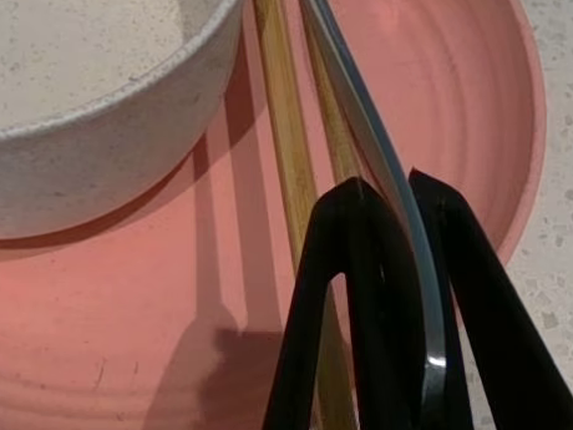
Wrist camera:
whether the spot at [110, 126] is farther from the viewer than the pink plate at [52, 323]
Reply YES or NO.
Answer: NO
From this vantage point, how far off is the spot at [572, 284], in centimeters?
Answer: ~20.5 cm
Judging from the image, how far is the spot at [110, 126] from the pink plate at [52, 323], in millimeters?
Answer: ~59 mm
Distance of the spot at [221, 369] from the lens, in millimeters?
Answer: ~184 mm
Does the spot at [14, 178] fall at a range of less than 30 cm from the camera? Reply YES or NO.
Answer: YES
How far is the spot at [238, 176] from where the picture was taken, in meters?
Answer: ~0.208 m
